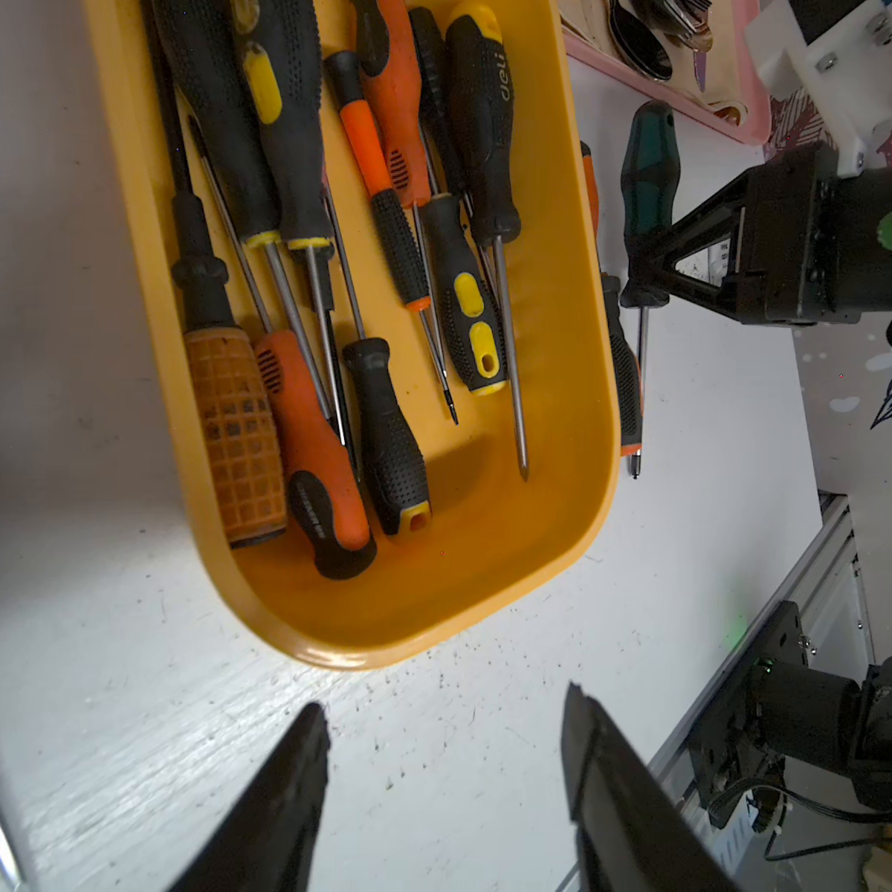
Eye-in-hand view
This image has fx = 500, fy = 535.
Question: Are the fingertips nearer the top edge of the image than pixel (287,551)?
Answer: No

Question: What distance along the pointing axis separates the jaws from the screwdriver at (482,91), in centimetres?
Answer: About 17.1 cm

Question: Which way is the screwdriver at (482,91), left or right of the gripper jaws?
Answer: Right

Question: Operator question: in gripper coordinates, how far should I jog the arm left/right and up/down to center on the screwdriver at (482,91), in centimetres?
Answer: 1.4 cm right, 11.3 cm up

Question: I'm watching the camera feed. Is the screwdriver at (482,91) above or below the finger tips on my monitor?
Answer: Above

